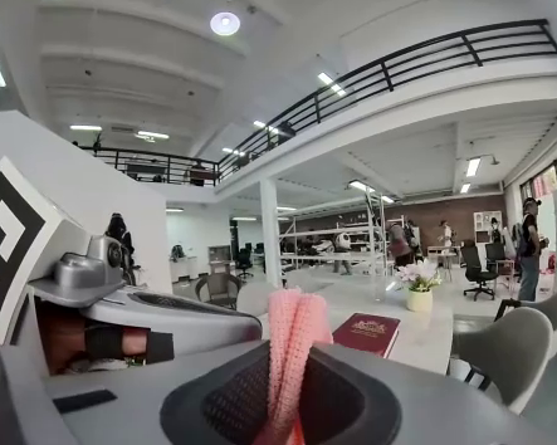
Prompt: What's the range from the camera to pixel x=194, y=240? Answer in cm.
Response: 547.0 centimetres

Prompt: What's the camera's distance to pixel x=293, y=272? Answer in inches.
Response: 58.8 inches

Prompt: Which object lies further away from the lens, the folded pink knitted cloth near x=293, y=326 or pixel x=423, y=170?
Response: Pixel x=423, y=170

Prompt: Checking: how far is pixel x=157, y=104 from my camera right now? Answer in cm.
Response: 435.4 centimetres

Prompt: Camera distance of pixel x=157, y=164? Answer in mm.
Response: 4816 millimetres

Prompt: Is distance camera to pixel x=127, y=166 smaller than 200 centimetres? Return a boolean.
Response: False

